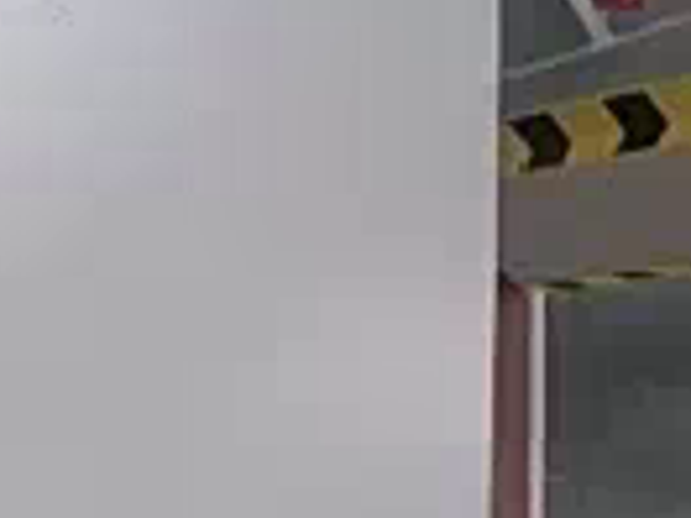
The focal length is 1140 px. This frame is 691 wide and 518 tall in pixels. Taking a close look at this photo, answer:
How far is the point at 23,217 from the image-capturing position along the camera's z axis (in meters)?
0.302

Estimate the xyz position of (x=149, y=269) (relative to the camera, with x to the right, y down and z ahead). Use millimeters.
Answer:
(-61, 4, 348)

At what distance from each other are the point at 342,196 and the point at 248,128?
0.069 m

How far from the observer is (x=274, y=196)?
0.422 meters

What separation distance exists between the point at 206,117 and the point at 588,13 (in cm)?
192.4

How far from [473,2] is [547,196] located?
6.587ft

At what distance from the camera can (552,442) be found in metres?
3.293

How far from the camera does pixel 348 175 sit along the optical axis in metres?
0.479

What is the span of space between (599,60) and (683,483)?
279.9 cm

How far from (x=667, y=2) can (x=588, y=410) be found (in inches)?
63.21

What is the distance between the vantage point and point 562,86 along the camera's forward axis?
2.399 metres

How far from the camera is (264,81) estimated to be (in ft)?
1.406

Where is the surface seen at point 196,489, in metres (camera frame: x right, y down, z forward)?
(-0.048, 0.073, 0.353)

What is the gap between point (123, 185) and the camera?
34.3cm

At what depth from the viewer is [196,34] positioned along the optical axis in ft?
1.285

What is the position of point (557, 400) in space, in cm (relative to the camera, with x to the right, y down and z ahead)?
(60.8, 42.0, 337.8)

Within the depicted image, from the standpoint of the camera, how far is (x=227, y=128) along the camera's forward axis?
1.317 feet

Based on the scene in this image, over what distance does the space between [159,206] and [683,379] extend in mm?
4818
